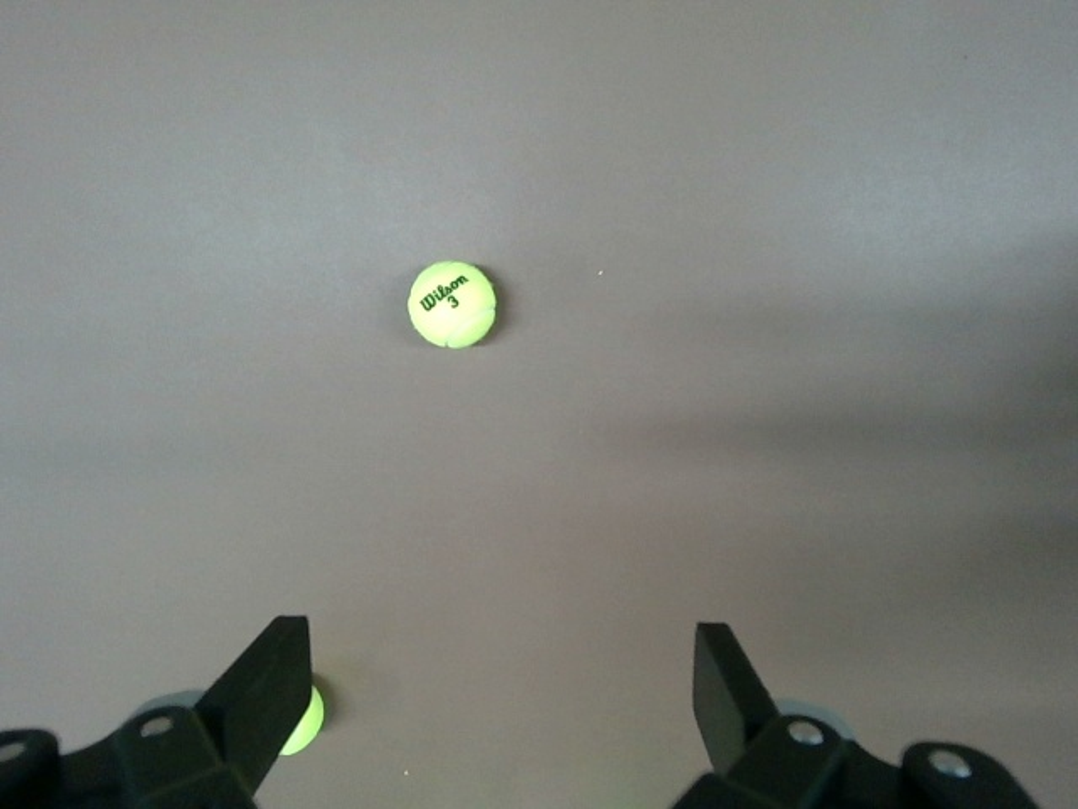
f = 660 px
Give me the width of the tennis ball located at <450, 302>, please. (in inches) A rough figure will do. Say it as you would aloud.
three inches
